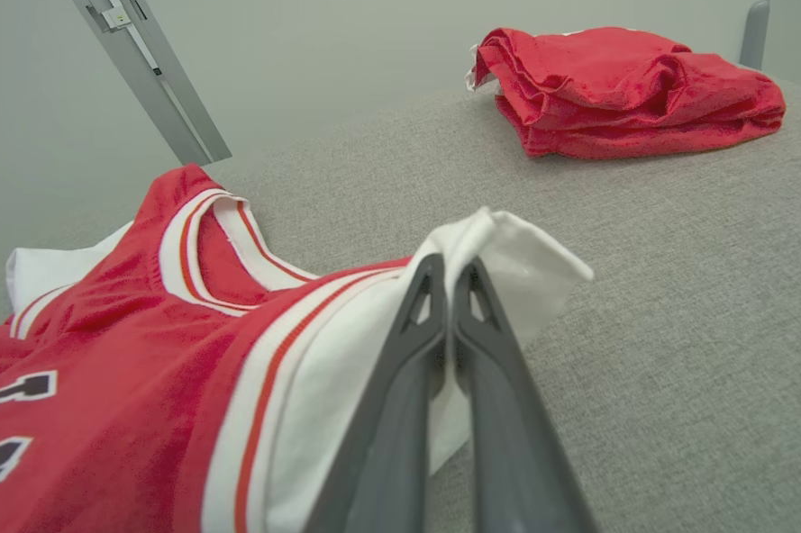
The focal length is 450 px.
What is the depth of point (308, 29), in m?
0.642
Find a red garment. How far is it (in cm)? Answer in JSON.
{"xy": [612, 94], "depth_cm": 23.5}
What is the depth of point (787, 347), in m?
0.161
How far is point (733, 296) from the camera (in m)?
0.180
